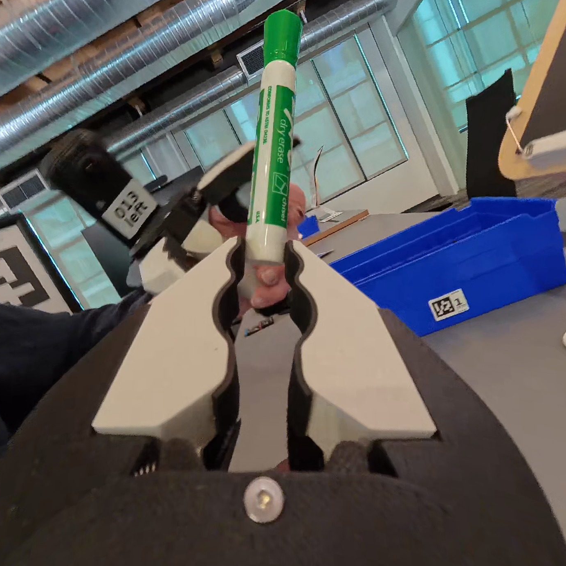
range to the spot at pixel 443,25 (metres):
4.814
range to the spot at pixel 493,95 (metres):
1.128
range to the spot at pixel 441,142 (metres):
4.915
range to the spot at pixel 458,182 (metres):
5.037
